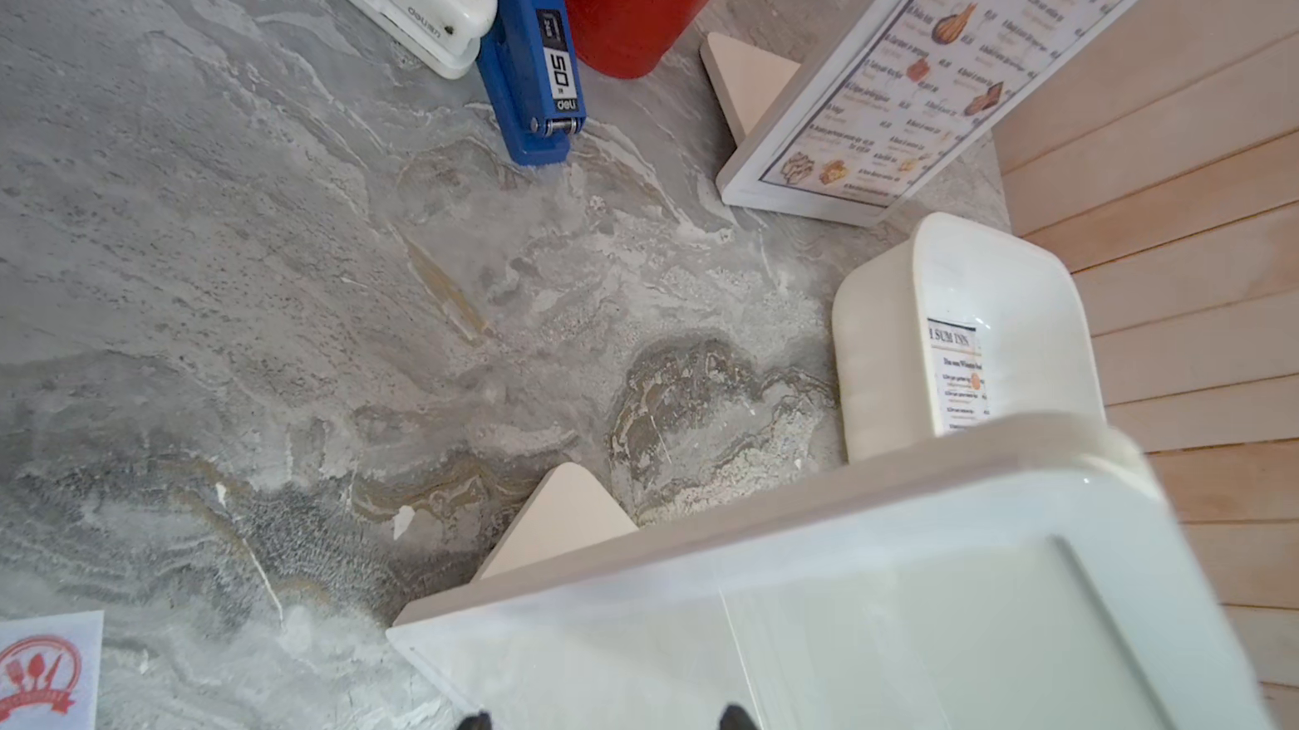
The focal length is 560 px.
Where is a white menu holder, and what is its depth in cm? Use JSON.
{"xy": [809, 586], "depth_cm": 9.2}
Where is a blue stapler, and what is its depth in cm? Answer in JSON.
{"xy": [527, 50], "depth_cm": 24.0}
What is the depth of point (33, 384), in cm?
17.1
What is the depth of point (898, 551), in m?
0.080
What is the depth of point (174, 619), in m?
0.180
